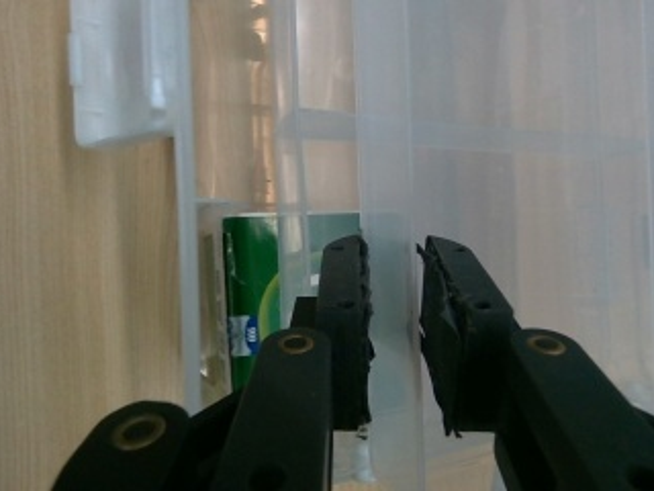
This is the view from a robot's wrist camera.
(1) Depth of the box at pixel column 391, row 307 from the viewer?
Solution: From the lens, the box at pixel column 391, row 307 is about 12.5 centimetres away.
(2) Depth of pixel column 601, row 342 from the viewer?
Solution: From the lens, pixel column 601, row 342 is about 22.9 centimetres away.
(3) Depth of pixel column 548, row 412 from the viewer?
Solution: From the lens, pixel column 548, row 412 is about 5.7 centimetres away.
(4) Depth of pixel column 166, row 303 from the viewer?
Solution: From the lens, pixel column 166, row 303 is about 23.6 centimetres away.
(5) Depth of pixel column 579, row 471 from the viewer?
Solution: From the lens, pixel column 579, row 471 is about 4.9 centimetres away.
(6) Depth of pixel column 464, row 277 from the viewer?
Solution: From the lens, pixel column 464, row 277 is about 8.8 centimetres away.
